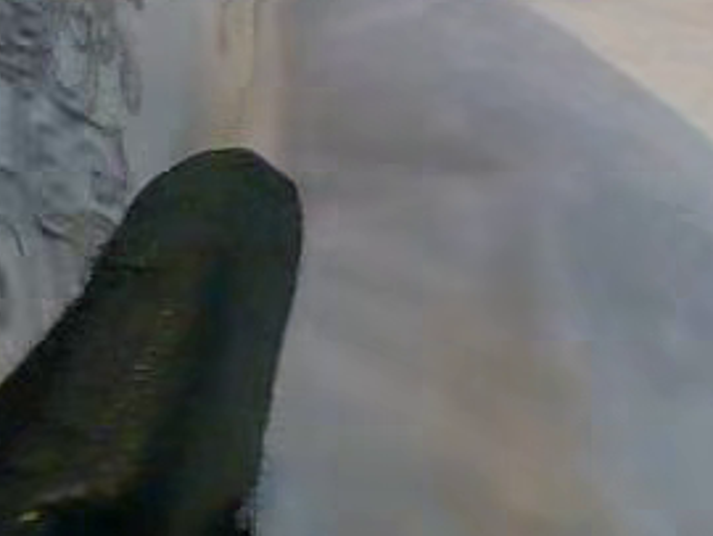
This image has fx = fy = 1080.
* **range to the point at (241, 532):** 87 millimetres
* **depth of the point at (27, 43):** 237 millimetres
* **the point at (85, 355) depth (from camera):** 72 millimetres
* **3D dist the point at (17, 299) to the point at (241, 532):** 119 millimetres
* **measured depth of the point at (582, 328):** 178 millimetres
